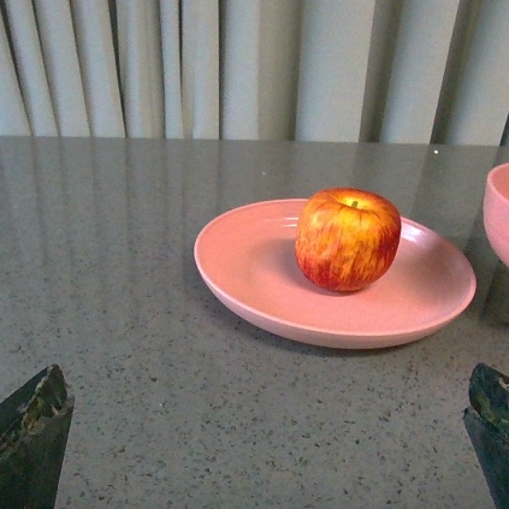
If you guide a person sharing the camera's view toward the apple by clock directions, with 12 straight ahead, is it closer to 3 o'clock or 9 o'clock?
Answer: 3 o'clock
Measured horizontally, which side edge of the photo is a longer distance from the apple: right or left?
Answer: left
